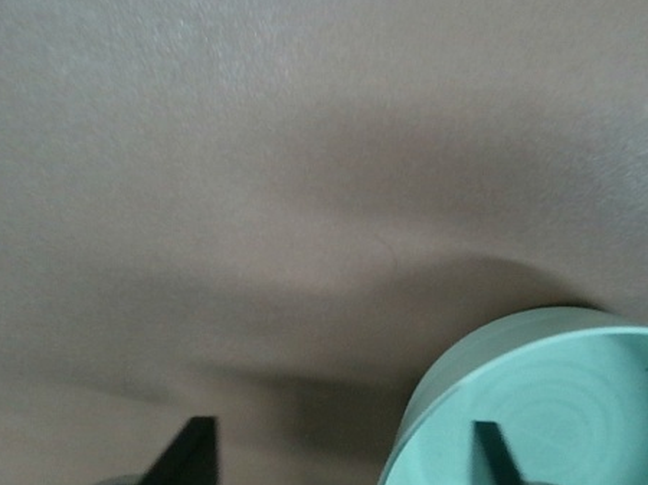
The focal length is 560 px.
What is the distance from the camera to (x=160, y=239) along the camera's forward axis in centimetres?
17.9

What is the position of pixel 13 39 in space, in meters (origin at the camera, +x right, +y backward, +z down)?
(-0.088, -0.168, -0.058)

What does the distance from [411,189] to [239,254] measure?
57mm

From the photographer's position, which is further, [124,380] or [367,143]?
[124,380]

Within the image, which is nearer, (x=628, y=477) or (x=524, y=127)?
(x=524, y=127)

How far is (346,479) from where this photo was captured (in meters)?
0.194

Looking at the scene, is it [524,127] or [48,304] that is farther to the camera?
[48,304]

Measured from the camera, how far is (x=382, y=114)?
164mm

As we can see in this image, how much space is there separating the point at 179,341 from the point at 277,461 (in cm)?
5.4

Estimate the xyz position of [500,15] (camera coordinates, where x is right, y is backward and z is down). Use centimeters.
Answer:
(5.0, -15.4, -6.4)

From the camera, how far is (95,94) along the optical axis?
0.556 feet

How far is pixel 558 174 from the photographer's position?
0.535ft

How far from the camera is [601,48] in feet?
0.504

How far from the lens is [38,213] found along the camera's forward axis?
180 millimetres

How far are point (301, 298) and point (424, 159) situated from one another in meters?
0.058

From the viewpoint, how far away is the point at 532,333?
0.147m

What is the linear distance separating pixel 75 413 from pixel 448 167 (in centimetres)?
14.8

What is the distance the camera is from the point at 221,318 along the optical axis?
183 mm

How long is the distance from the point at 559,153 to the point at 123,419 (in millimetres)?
167

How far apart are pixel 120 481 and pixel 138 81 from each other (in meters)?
0.134

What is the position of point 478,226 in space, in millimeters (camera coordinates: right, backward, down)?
(48, -169, -5)
